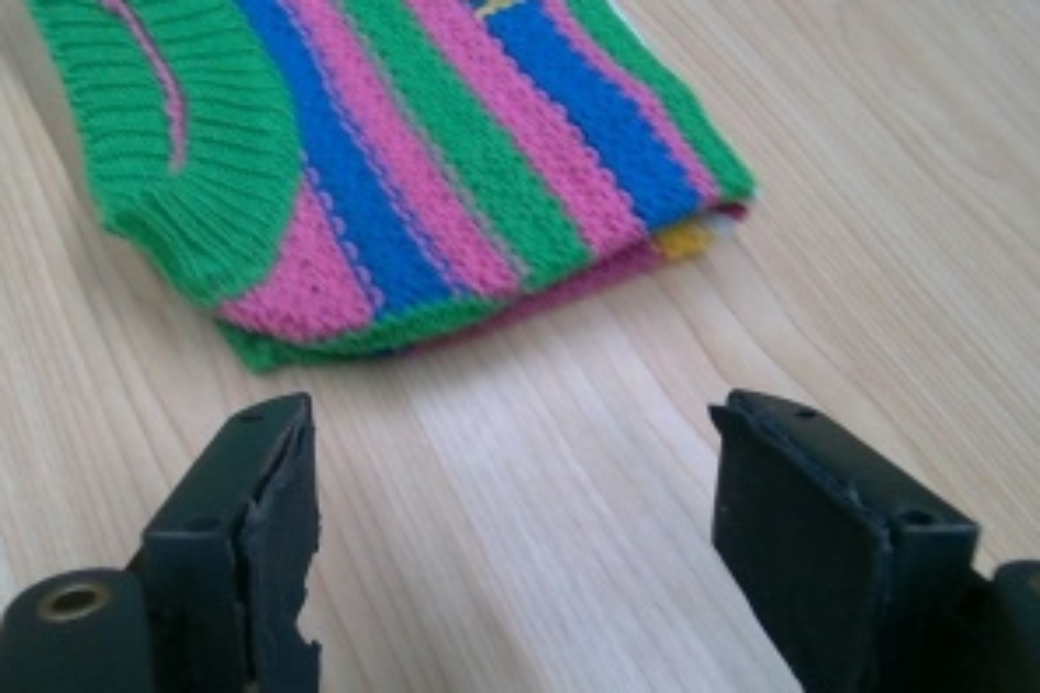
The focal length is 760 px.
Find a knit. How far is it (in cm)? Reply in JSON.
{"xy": [400, 152], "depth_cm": 16.8}
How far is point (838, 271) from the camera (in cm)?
19.7
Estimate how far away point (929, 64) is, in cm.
24.7
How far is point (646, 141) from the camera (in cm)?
17.7
